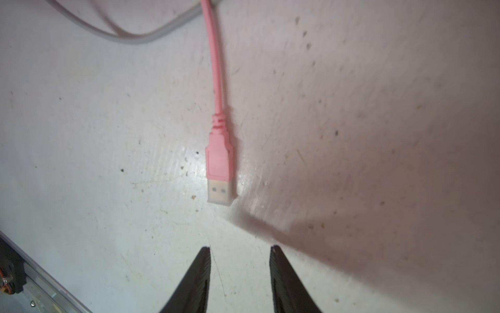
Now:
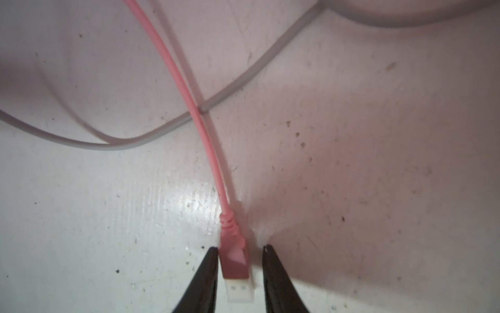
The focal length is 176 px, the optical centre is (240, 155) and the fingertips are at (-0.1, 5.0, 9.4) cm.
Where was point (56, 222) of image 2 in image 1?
[76, 118]
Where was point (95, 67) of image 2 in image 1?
out of view
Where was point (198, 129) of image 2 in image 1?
[206, 22]
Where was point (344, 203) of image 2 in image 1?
[340, 115]
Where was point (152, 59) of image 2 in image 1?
out of view
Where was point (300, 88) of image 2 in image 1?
out of view
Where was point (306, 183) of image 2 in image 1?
[305, 90]
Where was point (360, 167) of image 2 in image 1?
[364, 74]
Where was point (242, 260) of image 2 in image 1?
[225, 161]
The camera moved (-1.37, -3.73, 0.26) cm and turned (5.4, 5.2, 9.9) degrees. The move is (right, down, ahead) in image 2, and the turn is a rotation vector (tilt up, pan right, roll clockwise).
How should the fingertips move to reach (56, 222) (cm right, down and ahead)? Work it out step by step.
Match in image 1: (76, 118)
Lens distortion: small, but non-square pixels can throw off triangulation
Estimated depth ≈ 13.1 cm
Right of the camera ≈ -13.8 cm
Down from the camera ≈ 4.6 cm
Offset = (right, down, depth) - fingertips = (-13.8, 4.6, 13.1) - (-0.1, 5.0, 9.4) = (-13.7, -0.4, 3.7) cm
Between the fingers? no
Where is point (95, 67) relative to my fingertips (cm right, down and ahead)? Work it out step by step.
Match in image 1: out of view, so can't triangulate
Estimated depth ≈ 9.8 cm
Right of the camera ≈ -8.1 cm
Down from the camera ≈ -4.6 cm
Offset = (right, down, depth) - fingertips = (-8.1, -4.6, 9.8) - (-0.1, 5.0, 9.4) = (-8.0, -9.6, 0.4) cm
Between the fingers? no
